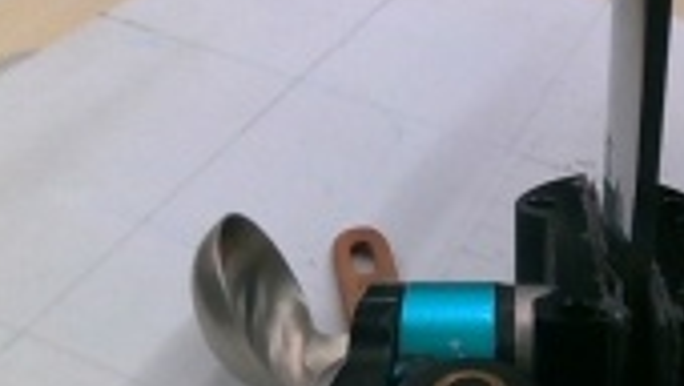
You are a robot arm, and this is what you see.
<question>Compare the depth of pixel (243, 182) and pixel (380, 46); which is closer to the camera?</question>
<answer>pixel (243, 182)</answer>
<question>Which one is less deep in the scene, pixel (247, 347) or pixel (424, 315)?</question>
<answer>pixel (424, 315)</answer>
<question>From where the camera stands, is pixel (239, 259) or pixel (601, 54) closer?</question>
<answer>pixel (239, 259)</answer>
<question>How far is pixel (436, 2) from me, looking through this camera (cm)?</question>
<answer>56.5 cm</answer>
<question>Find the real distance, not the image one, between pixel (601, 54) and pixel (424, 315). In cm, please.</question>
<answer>47.4 cm</answer>
